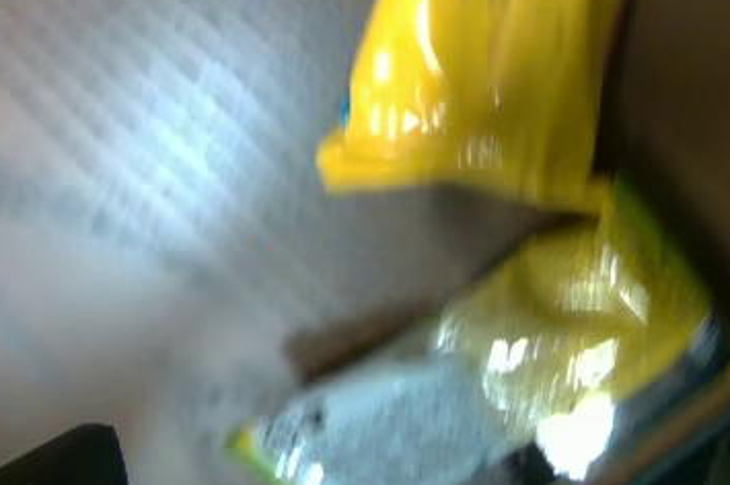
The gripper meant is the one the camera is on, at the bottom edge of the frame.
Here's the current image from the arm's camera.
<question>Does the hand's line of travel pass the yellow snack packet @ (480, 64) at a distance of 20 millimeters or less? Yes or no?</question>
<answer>no</answer>
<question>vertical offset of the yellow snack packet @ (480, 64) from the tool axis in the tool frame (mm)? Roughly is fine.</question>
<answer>up 45 millimeters</answer>
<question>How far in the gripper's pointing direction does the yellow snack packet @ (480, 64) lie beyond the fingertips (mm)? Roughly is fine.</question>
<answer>52 millimeters</answer>
